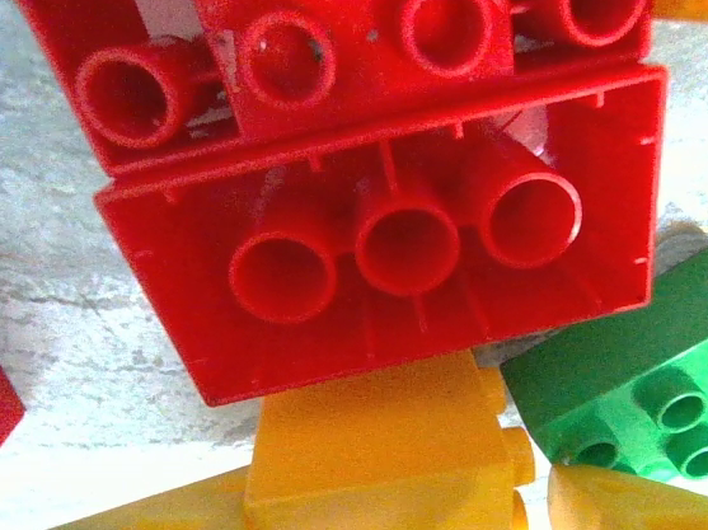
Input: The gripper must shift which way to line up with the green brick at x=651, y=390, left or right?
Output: right
